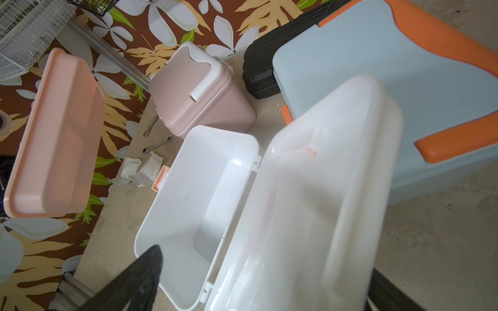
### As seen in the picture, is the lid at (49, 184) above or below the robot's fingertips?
above

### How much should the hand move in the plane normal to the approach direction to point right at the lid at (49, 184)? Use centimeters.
left 24.9 centimeters and down 4.0 centimeters

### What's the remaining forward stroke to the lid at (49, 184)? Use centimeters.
11.5 centimeters

